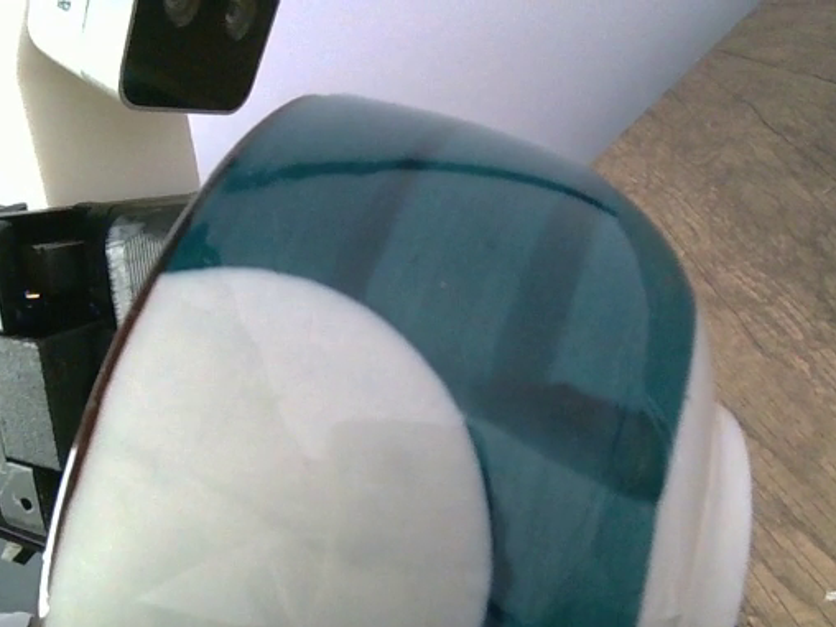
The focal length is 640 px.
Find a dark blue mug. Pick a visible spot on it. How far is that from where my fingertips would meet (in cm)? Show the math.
Where the fingertips would meet: at (395, 626), depth ≈ 9.5 cm
Dark blue mug: at (405, 506), depth ≈ 5.7 cm
Forward = object depth − fingertip depth = 5.7 − 9.5 = -3.8 cm
Right of the fingertips ≈ 0.0 cm
Down from the fingertips ≈ -2.4 cm
Total distance = √(forward² + right² + down²) = √((-3.8)² + 0.0² + (-2.4)²) = 4.5 cm
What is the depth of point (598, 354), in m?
0.06
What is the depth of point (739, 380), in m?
0.29
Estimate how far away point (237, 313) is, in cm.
6.1
